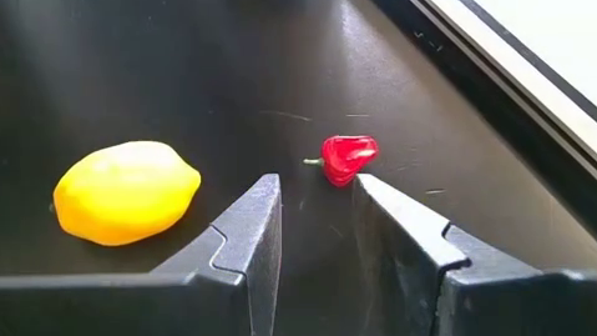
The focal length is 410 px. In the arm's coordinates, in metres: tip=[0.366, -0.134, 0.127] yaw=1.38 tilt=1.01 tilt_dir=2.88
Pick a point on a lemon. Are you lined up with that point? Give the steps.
Lemon: at (126, 190)
Going straight down, the gripper lands at: (280, 307)
Offset right in the image ≈ -0.079 m
Offset up in the image ≈ 0.039 m
Image right, in the arm's axes = (cos(yaw), sin(yaw)) = (cos(1.38), sin(1.38)) = (0.190, 0.982)
Image up, in the arm's axes = (-sin(yaw), cos(yaw)) = (-0.982, 0.190)
Move = offset right × image right + offset up × image up = -0.079 × (0.190, 0.982) + 0.039 × (-0.982, 0.190) = (-0.053, -0.070) m
Target = tip + move = (0.366, -0.134) + (-0.053, -0.070) = (0.313, -0.204) m
Distance to move = √((-0.053)² + (-0.070)²) = 0.088 m
Lined up (within 0.02 m)? 0.088 ≥ 0.02, so no
